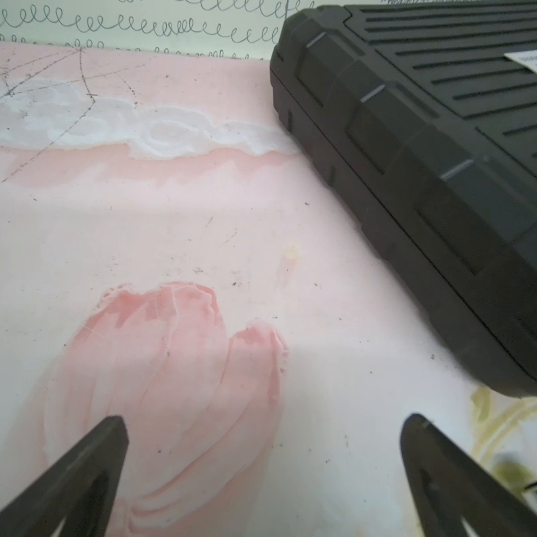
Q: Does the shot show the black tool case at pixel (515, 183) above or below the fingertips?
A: above
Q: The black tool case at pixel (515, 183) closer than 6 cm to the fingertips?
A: no
